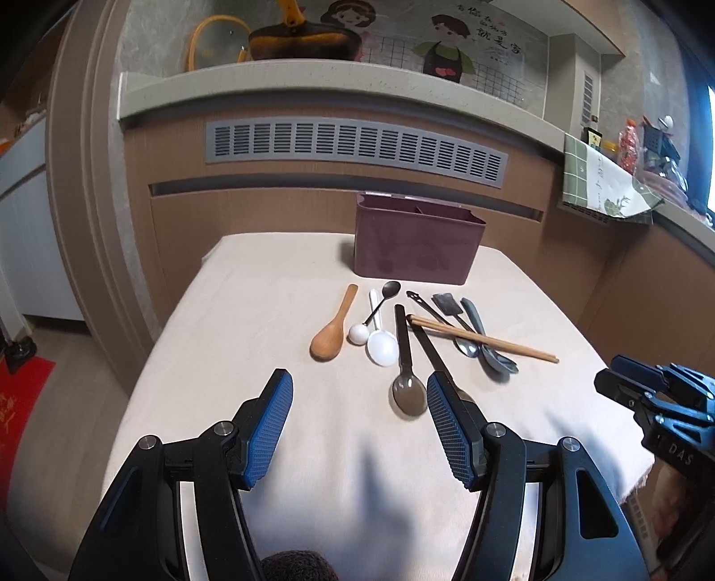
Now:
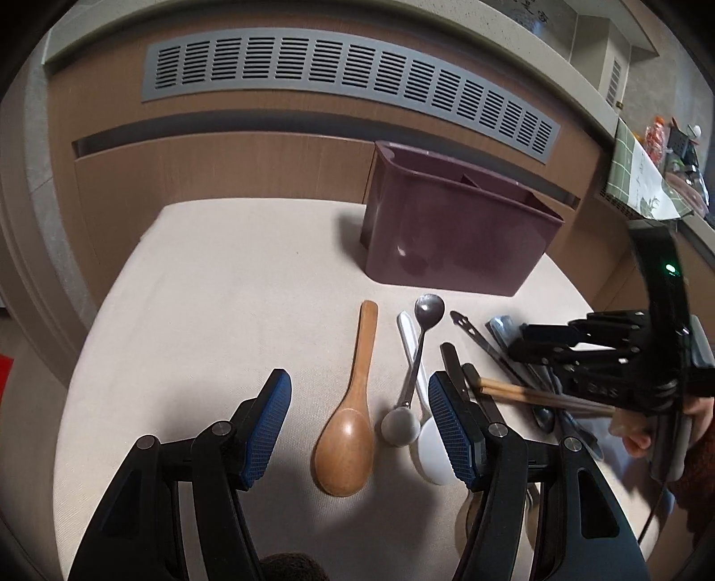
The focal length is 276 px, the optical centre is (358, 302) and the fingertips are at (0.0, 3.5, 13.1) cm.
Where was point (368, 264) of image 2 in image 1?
[355, 267]
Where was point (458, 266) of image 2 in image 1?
[414, 265]
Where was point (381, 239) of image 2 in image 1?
[360, 251]
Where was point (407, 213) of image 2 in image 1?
[375, 234]
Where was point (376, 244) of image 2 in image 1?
[358, 254]
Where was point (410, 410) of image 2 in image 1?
[367, 327]
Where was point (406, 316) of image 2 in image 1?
[375, 291]
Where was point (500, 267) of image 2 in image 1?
[447, 263]
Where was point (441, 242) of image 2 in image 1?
[401, 251]
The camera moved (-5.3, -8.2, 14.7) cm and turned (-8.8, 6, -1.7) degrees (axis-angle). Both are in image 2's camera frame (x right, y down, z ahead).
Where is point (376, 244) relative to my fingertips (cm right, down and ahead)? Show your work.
In image 1: (358, 254)
Lens distortion: small
Without the rotation = (358, 254) rotated by (8.8, -6, 1.7) degrees = (330, 208)
Parallax in x = 330 - 376 = -46 px
Pixels from centre = 330 - 358 = -28 px
Depth = (focal length * move right - pixels from centre * move ahead) / parallax = (276 * (-5.3) - (-28) * 14.7) / (-46) = (-1462.8 - (-411.6)) / (-46) = -1051.2 / (-46) = 22.9 cm
Right of the camera ≈ 1.6 cm
Down from the camera ≈ -4.9 cm
Offset = (right, down, depth) - fingertips = (1.6, -4.9, 22.9) - (0.0, 3.5, 13.1) = (1.6, -8.4, 9.8) cm
Is that point where the fingertips would close? no
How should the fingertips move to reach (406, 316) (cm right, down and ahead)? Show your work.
In image 1: (375, 291)
Lens distortion: small
Without the rotation = (375, 291) rotated by (8.8, -6, 1.7) degrees = (347, 248)
Parallax in y = 248 - 316 = -68 px
Pixels from centre = 248 - 302 = -54 px
Depth = (focal length * move down - pixels from centre * move ahead) / parallax = (276 * (-8.2) - (-54) * 14.7) / (-68) = (-2263.2 - (-793.8)) / (-68) = -1469.4 / (-68) = 21.6 cm
Right of the camera = (x - centre x) * depth / focal length = (406 - 358) * 21.6 / 276 = 3.8 cm
Down from the camera = (y - centre y) * depth / focal length = (316 - 302) * 21.6 / 276 = 1.1 cm
Offset = (right, down, depth) - fingertips = (3.8, 1.1, 21.6) - (0.0, 3.5, 13.1) = (3.8, -2.4, 8.5) cm
Is that point where the fingertips would close? no
